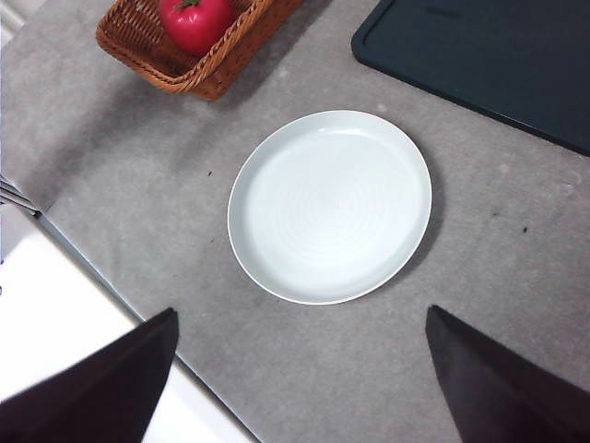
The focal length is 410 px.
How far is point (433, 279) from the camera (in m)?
0.33
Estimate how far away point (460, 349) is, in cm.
9.9
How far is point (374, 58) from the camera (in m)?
0.42
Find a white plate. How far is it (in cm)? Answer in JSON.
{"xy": [328, 211], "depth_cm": 37.8}
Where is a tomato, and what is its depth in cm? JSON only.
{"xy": [194, 23], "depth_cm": 44.5}
